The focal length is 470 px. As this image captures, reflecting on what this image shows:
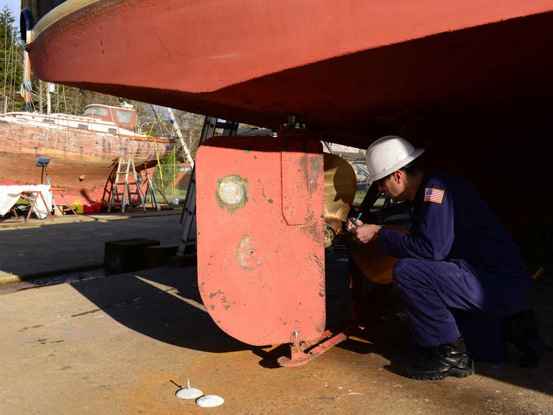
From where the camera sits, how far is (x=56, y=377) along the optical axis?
2.21m

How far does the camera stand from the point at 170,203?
19984 mm

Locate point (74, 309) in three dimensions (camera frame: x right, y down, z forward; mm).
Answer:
(-1464, 739, 3404)

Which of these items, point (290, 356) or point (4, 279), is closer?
point (290, 356)

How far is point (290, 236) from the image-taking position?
2.40 meters

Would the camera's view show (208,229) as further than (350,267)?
No

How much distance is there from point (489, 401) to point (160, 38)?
1996 mm

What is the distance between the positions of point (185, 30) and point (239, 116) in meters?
1.09

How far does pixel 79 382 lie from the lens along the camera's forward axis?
2.14 metres

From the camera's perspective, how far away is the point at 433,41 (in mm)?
1649

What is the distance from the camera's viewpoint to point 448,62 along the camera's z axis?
6.26 feet

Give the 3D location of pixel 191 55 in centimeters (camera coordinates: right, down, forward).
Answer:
(-35, -62, 193)

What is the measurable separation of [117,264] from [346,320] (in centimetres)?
292

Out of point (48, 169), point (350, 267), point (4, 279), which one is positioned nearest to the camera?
point (350, 267)

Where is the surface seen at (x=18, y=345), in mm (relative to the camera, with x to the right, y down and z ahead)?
(-1461, 782, 2657)

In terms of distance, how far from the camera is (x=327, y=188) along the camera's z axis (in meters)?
2.76

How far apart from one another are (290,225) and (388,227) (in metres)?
0.52

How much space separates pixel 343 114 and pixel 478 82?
28.4 inches

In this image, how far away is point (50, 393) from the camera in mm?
2028

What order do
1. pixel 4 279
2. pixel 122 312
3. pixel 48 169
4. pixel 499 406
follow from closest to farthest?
pixel 499 406, pixel 122 312, pixel 4 279, pixel 48 169

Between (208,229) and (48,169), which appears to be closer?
(208,229)

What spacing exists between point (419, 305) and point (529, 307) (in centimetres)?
164

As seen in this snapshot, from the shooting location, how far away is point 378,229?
230 cm
